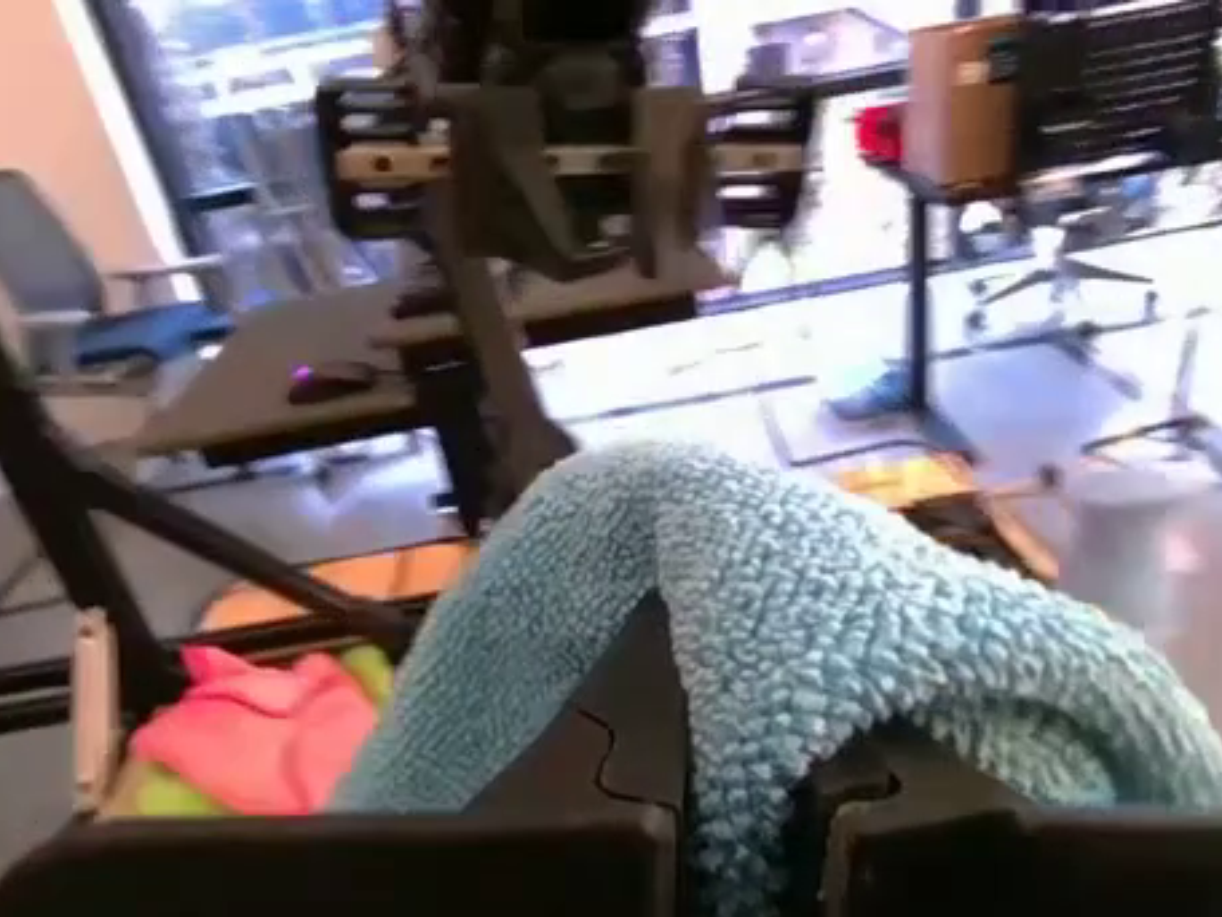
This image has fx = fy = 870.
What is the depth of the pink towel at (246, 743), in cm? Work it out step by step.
Real size: about 10.7 cm
Edges: (216, 797), (287, 671)
Apparent size = sqrt((287 - 216)^2 + (797 - 671)^2) = 145 px
Distance = focal length * real size / apparent size = 870 * 10.7 / 145 = 64.2 cm
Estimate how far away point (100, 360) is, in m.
2.947
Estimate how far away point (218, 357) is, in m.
1.363
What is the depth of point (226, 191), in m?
3.459
